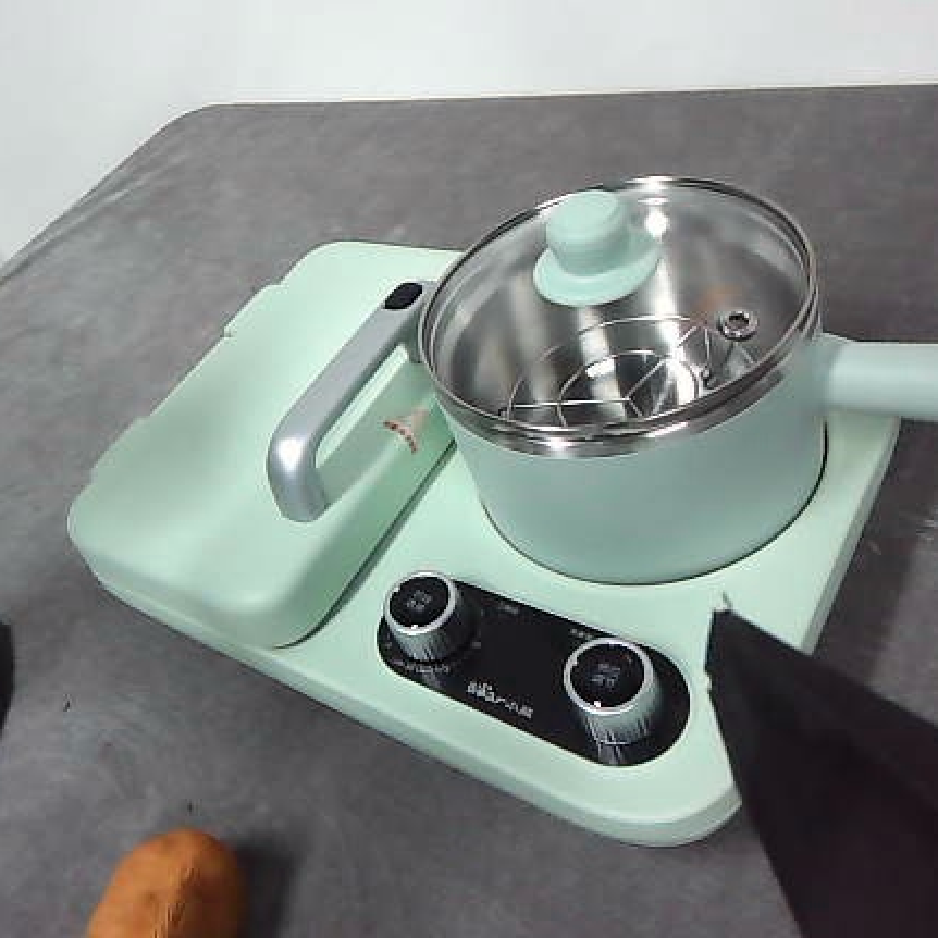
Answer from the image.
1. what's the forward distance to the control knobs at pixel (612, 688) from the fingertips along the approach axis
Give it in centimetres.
roughly 19.4 cm
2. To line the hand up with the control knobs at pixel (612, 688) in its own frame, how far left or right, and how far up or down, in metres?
right 0.092 m, then down 0.152 m
